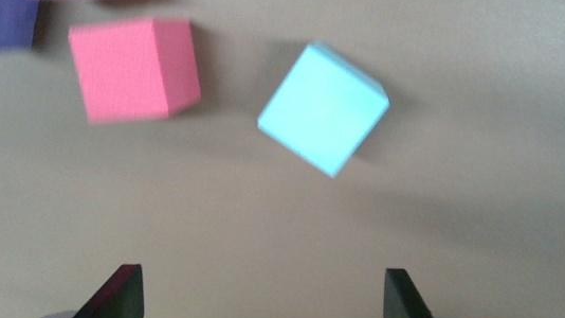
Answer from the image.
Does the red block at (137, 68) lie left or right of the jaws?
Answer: Pretty sure it's left.
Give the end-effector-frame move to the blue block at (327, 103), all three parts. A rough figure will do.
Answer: 3 centimetres to the right, 7 centimetres up and 9 centimetres forward.
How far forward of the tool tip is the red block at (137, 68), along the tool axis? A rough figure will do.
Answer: Around 10 centimetres forward.
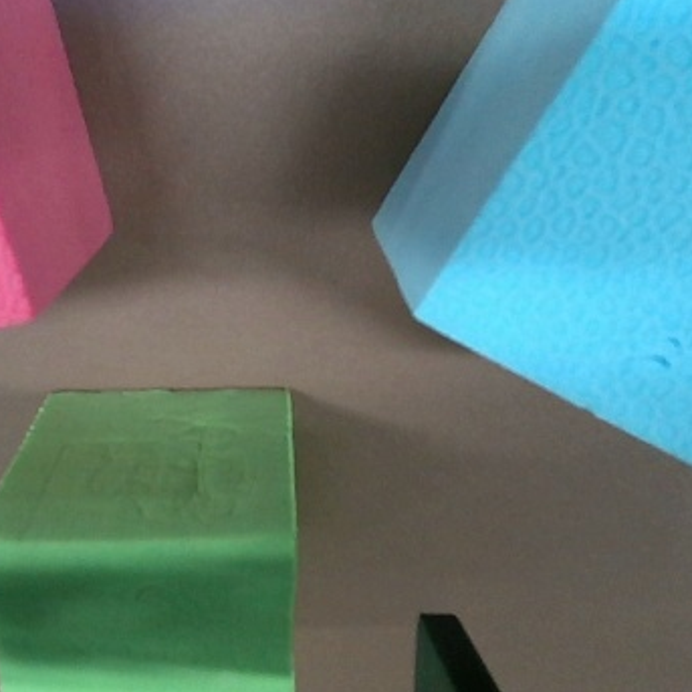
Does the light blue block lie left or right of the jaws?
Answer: Pretty sure it's right.
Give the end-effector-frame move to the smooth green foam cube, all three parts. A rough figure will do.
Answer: 1 centimetre to the left, 3 centimetres up and 2 centimetres back.
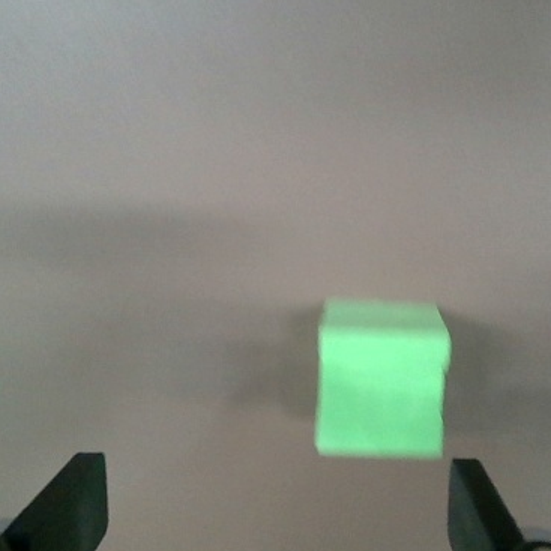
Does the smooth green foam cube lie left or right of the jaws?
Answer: Pretty sure it's right.
